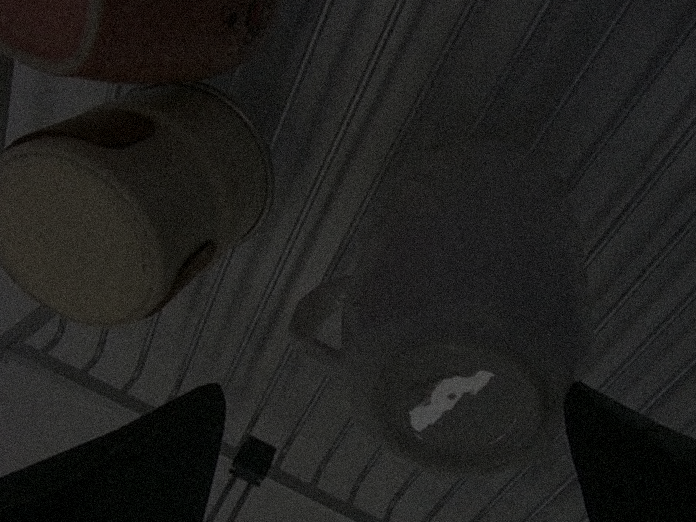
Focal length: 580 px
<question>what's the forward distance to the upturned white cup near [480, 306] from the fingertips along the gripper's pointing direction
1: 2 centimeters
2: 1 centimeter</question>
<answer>2</answer>
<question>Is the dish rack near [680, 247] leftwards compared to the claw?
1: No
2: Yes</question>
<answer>1</answer>
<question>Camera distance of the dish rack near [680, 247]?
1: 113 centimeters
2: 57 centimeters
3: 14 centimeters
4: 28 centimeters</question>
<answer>4</answer>
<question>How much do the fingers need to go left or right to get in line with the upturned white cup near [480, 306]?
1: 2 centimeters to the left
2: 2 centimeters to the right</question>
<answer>2</answer>
